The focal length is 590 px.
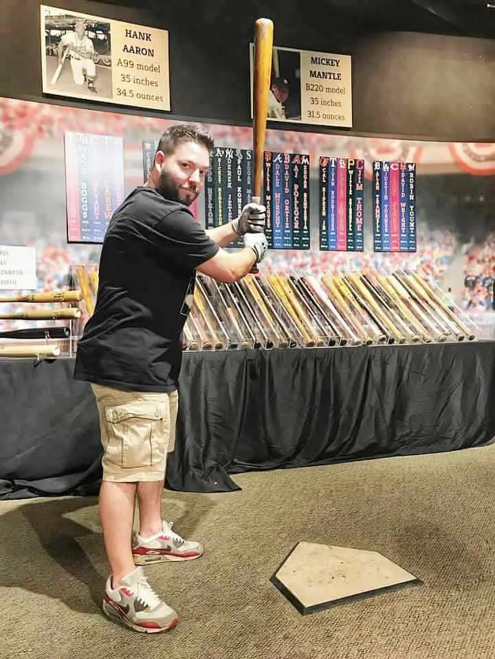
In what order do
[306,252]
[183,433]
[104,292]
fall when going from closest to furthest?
[104,292], [183,433], [306,252]

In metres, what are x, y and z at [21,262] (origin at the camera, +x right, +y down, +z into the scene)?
(-1.24, -0.37, 3.27)

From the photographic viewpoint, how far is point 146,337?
1854 mm

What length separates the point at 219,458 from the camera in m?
3.15

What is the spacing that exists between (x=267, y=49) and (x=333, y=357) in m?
1.73

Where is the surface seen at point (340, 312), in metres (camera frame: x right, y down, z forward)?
(0.56, -0.10, 3.58)

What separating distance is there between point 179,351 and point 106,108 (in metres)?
2.05

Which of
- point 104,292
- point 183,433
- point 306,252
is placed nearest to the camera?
point 104,292

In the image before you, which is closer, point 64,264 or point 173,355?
point 173,355

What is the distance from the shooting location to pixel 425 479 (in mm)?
3064

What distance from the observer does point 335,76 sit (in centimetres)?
390

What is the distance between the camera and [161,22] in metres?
3.54

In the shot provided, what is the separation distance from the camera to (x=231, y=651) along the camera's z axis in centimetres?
160

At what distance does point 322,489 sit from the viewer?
2.94 metres

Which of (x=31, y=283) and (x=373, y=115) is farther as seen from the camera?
(x=373, y=115)

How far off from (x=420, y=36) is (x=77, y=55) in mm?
2330

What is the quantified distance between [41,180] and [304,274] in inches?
66.1

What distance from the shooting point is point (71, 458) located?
2.95m

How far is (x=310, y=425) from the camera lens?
335cm

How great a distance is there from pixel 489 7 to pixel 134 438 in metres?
4.12

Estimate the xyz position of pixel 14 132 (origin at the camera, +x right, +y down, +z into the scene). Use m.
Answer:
(-1.27, -1.08, 3.25)

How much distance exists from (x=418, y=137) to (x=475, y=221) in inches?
28.2

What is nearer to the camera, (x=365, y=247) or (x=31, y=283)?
(x=31, y=283)
